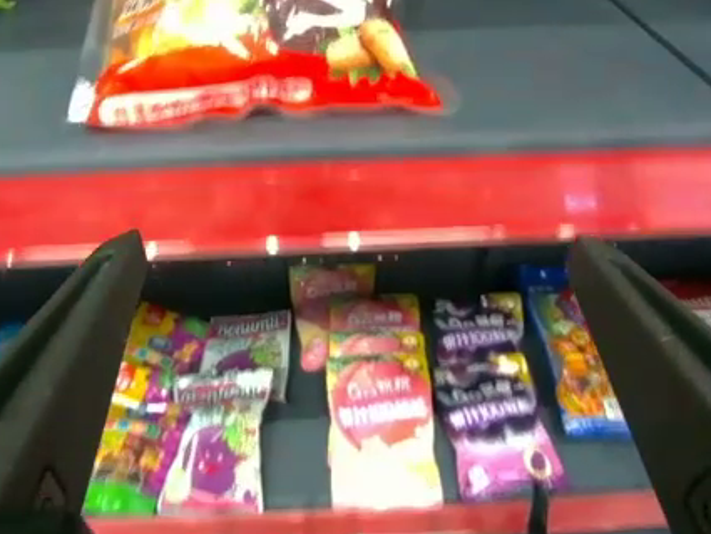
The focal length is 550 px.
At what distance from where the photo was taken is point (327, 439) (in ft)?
1.91

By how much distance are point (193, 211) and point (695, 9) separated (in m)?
0.36

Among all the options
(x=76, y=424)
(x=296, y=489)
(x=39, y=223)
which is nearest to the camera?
(x=76, y=424)

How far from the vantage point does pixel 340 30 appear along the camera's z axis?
262mm

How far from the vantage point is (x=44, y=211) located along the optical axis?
0.24 meters

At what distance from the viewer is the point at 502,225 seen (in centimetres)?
26.6

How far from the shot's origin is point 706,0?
40.0cm

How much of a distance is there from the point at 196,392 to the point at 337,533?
0.671 feet

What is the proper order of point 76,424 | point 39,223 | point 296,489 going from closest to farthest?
point 76,424 → point 39,223 → point 296,489

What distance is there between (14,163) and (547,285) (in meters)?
0.61

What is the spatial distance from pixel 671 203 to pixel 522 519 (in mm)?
408

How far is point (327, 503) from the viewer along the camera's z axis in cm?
54.4

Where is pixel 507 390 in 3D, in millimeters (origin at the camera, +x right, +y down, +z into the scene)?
(167, 138, 620)

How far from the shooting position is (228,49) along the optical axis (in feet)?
0.85

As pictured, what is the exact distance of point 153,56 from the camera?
257 mm

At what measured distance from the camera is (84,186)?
24.3 centimetres

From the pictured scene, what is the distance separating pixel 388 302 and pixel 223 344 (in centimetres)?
21.1

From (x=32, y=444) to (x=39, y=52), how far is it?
32.2cm

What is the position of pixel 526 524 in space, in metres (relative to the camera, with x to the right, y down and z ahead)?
(0.172, 0.261, 0.564)

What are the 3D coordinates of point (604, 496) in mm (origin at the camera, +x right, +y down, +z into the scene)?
(248, 229, 562)

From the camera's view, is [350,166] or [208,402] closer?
[350,166]

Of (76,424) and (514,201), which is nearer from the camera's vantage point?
(76,424)

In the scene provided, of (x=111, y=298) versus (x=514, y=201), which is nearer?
(x=111, y=298)
